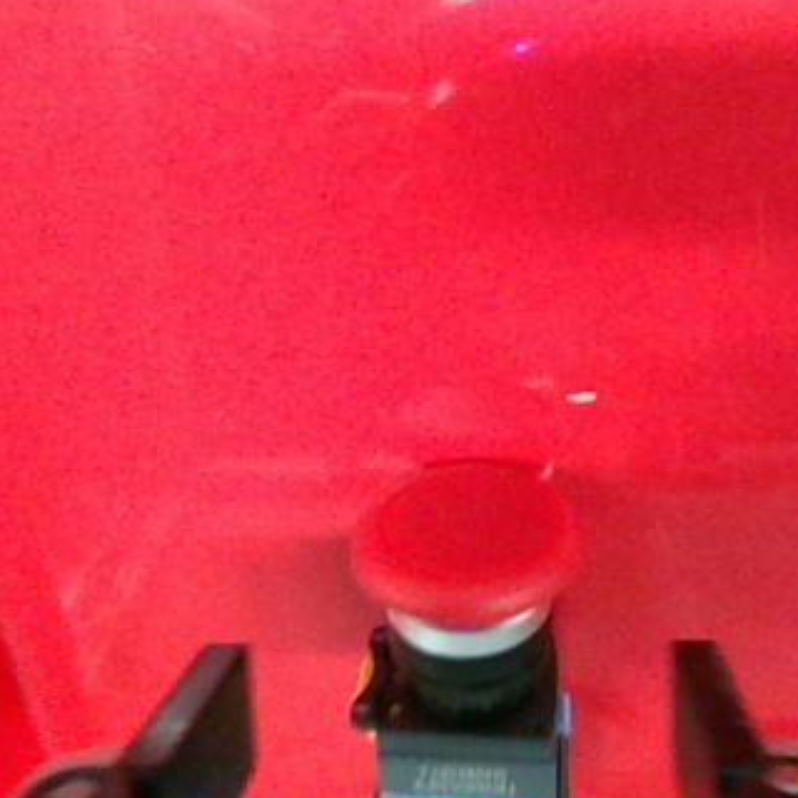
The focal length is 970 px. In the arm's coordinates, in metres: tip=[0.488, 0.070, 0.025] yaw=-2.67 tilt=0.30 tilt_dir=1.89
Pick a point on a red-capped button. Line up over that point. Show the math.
Red-capped button: at (470, 547)
Going straight down, the gripper lands at: (463, 725)
Offset right in the image ~ 0.002 m
Offset up in the image ~ 0.032 m
Image right, in the arm's axes = (cos(yaw), sin(yaw)) = (cos(-2.67), sin(-2.67)) = (-0.891, -0.454)
Image up, in the arm's axes = (-sin(yaw), cos(yaw)) = (0.454, -0.891)
Move = offset right * image right + offset up * image up = 0.002 * (-0.891, -0.454) + 0.032 * (0.454, -0.891) = (0.013, -0.029) m
Goal = tip + move = (0.488, 0.070) + (0.013, -0.029) = (0.501, 0.041) m
Length of the move = sqrt(0.013**2 + (-0.029)**2) = 0.032 m
Lined up before moving (within 0.02 m)? 0.032 >= 0.02, so no
